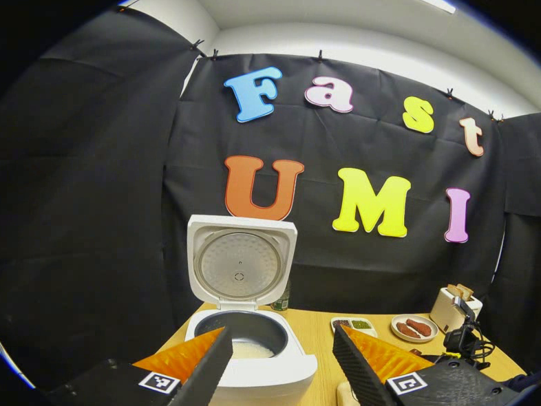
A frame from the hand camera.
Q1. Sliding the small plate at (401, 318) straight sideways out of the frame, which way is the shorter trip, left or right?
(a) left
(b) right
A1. b

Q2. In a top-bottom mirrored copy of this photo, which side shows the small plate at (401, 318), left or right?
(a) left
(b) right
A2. b

